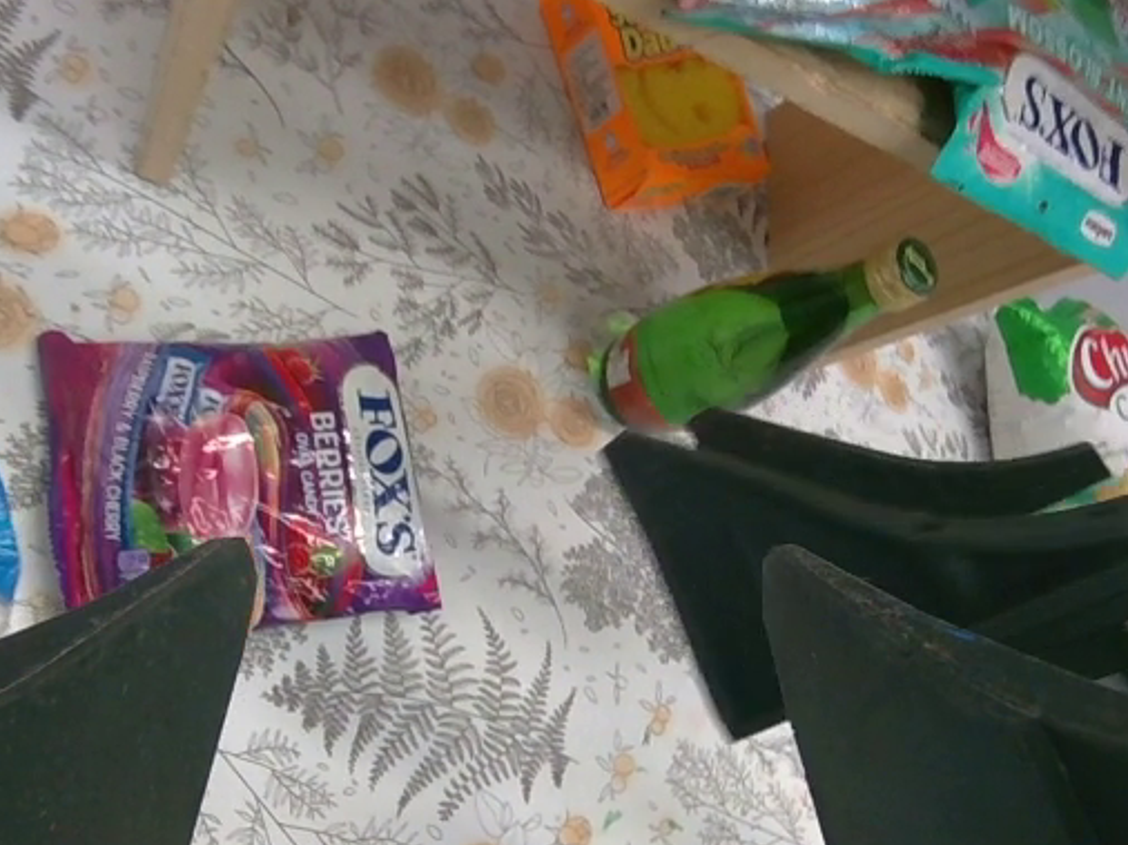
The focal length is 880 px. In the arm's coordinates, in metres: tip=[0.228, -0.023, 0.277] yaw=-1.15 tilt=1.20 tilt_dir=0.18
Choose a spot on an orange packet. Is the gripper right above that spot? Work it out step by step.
Orange packet: pixel (667, 117)
Spot straight below the gripper: (188, 635)
Offset right in the picture ≈ 0.227 m
Offset up in the picture ≈ 0.300 m
Picture right, in the arm's axes = (cos(yaw), sin(yaw)) = (cos(-1.15), sin(-1.15)) = (0.408, -0.913)
Picture up, in the arm's axes = (-sin(yaw), cos(yaw)) = (0.913, 0.408)
Move = offset right × picture right + offset up × picture up = 0.227 × (0.408, -0.913) + 0.300 × (0.913, 0.408) = (0.367, -0.085) m
New position = tip + move = (0.228, -0.023) + (0.367, -0.085) = (0.595, -0.108) m
Distance to move = √(0.367² + (-0.085)²) = 0.377 m
Lined up (within 0.02 m)? 0.377 ≥ 0.02, so no
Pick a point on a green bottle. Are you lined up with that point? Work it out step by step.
Green bottle: pixel (725, 344)
Spot straight below the gripper: (188, 635)
Offset right in the picture ≈ 0.208 m
Offset up in the picture ≈ 0.136 m
Picture right, in the arm's axes = (cos(yaw), sin(yaw)) = (cos(-1.15), sin(-1.15)) = (0.408, -0.913)
Picture up, in the arm's axes = (-sin(yaw), cos(yaw)) = (0.913, 0.408)
Move = offset right × picture right + offset up × picture up = 0.208 × (0.408, -0.913) + 0.136 × (0.913, 0.408) = (0.209, -0.134) m
New position = tip + move = (0.228, -0.023) + (0.209, -0.134) = (0.437, -0.157) m
Distance to move = √(0.209² + (-0.134)²) = 0.248 m
Lined up (within 0.02 m)? 0.248 ≥ 0.02, so no
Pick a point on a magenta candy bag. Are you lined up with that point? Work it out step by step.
Magenta candy bag: pixel (186, 444)
Spot straight below the gripper: (188, 635)
Offset right in the picture ≈ -0.014 m
Offset up in the picture ≈ 0.072 m
Picture right, in the arm's axes = (cos(yaw), sin(yaw)) = (cos(-1.15), sin(-1.15)) = (0.408, -0.913)
Picture up, in the arm's axes = (-sin(yaw), cos(yaw)) = (0.913, 0.408)
Move = offset right × picture right + offset up × picture up = -0.014 × (0.408, -0.913) + 0.072 × (0.913, 0.408) = (0.060, 0.042) m
New position = tip + move = (0.228, -0.023) + (0.060, 0.042) = (0.288, 0.019) m
Distance to move = √(0.060² + 0.042²) = 0.073 m
Lined up (within 0.02 m)? 0.073 ≥ 0.02, so no
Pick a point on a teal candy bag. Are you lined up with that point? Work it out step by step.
Teal candy bag: pixel (1048, 148)
Spot straight below the gripper: (188, 635)
Offset right in the picture ≈ 0.249 m
Offset up in the picture ≈ 0.179 m
Picture right, in the arm's axes = (cos(yaw), sin(yaw)) = (cos(-1.15), sin(-1.15)) = (0.408, -0.913)
Picture up, in the arm's axes = (-sin(yaw), cos(yaw)) = (0.913, 0.408)
Move = offset right × picture right + offset up × picture up = 0.249 × (0.408, -0.913) + 0.179 × (0.913, 0.408) = (0.265, -0.154) m
New position = tip + move = (0.228, -0.023) + (0.265, -0.154) = (0.493, -0.177) m
Distance to move = √(0.265² + (-0.154)²) = 0.306 m
Lined up (within 0.02 m)? 0.306 ≥ 0.02, so no
